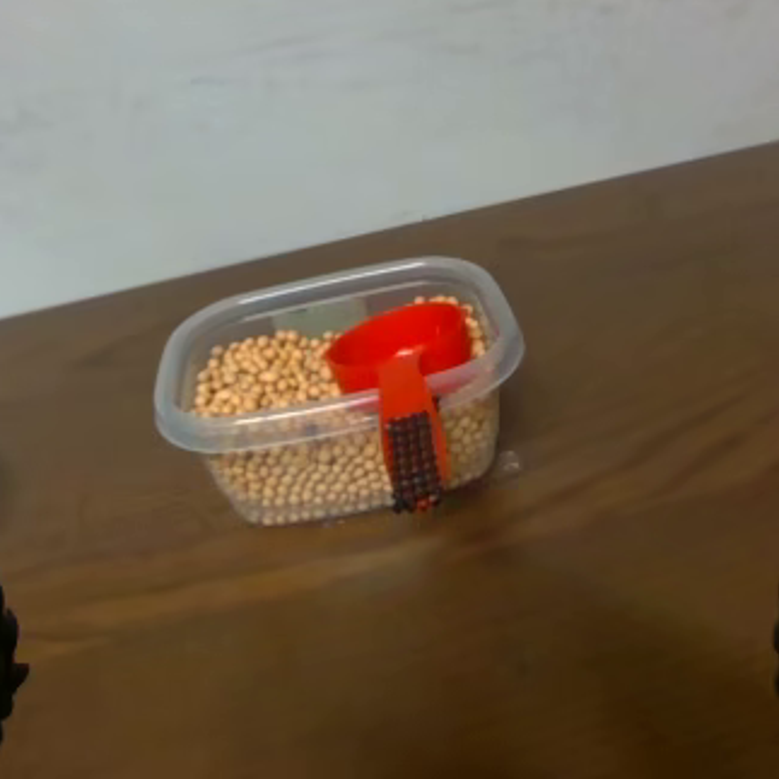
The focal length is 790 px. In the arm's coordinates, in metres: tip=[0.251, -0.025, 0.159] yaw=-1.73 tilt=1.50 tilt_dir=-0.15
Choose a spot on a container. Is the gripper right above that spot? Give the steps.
Container: at (295, 457)
Going straight down, the gripper lands: below the image
Gap right in the image ≈ -0.056 m
Gap up in the image ≈ 0.195 m
Image right, in the arm's axes = (cos(yaw), sin(yaw)) = (cos(-1.73), sin(-1.73)) = (-0.159, -0.987)
Image up, in the arm's axes = (-sin(yaw), cos(yaw)) = (0.987, -0.159)
Move = gap right × image right + gap up × image up = -0.056 × (-0.159, -0.987) + 0.195 × (0.987, -0.159) = (0.201, 0.024) m
New position = tip + move = (0.251, -0.025) + (0.201, 0.024) = (0.452, -0.001) m
Length of the move = √(0.201² + 0.024²) = 0.202 m
Lined up (within 0.02 m)? 0.202 ≥ 0.02, so no
